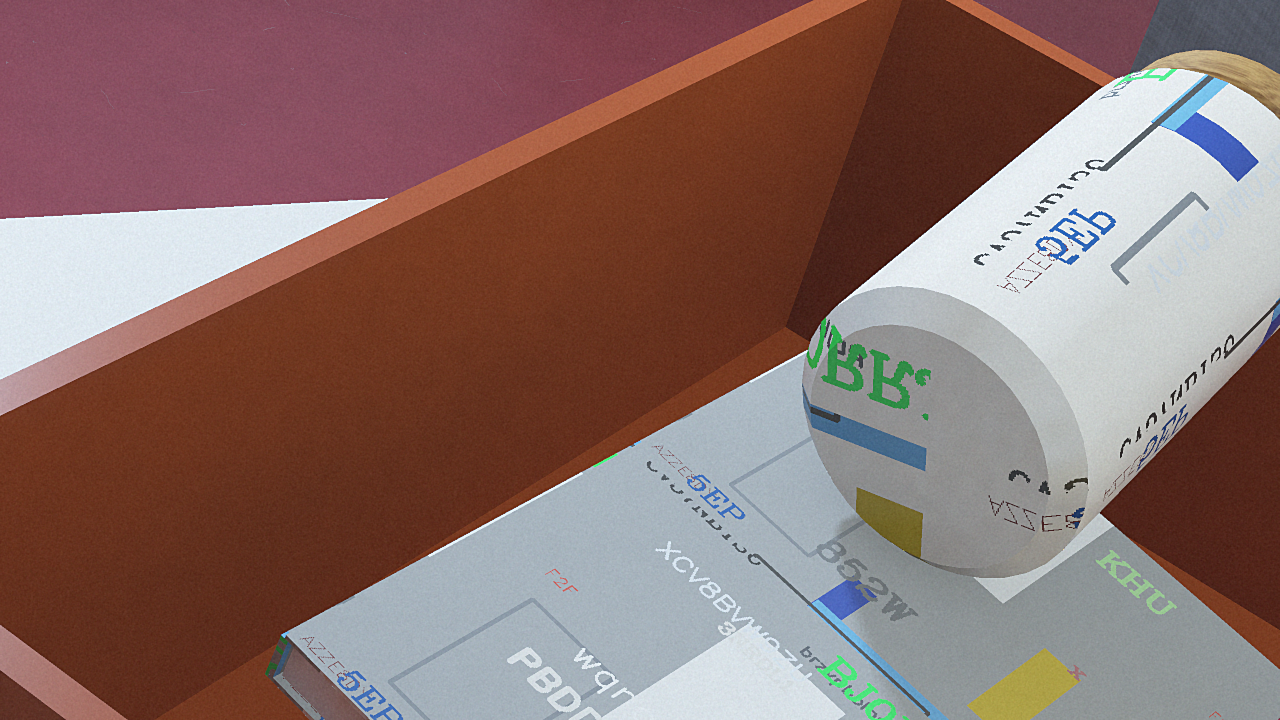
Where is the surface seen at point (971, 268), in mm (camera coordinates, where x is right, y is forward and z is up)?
(70, 620, 19)

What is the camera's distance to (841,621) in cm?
63.0

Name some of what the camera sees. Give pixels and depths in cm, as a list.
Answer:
- jar [1058, 321]: 61.3 cm

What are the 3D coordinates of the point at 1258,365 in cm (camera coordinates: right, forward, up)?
(16.4, 78.3, -0.1)

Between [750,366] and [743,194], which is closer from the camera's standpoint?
[743,194]

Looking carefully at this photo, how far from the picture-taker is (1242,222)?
2.167ft

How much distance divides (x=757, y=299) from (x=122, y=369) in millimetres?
298

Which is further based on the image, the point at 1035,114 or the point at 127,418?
the point at 1035,114

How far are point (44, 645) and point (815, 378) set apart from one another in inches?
6.76

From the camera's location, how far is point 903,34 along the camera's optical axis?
2.659ft

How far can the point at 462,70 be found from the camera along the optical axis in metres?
2.54

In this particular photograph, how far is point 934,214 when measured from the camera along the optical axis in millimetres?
824

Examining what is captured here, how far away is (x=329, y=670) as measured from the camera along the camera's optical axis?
1.864ft

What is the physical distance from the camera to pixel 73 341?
2.533 ft

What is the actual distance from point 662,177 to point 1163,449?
0.17 meters

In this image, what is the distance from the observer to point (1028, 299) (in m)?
0.61

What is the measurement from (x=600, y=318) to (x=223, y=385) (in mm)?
163

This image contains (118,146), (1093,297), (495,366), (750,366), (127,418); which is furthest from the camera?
(118,146)
